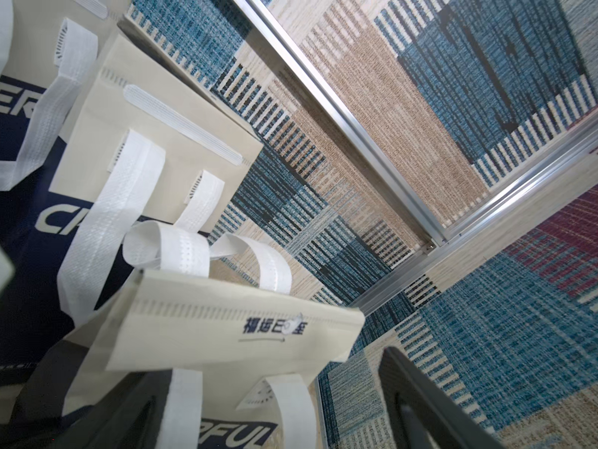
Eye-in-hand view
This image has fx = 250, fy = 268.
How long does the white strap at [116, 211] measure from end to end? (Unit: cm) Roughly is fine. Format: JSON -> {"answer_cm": 11}
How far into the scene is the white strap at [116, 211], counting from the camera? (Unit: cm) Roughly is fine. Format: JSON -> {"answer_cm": 15}
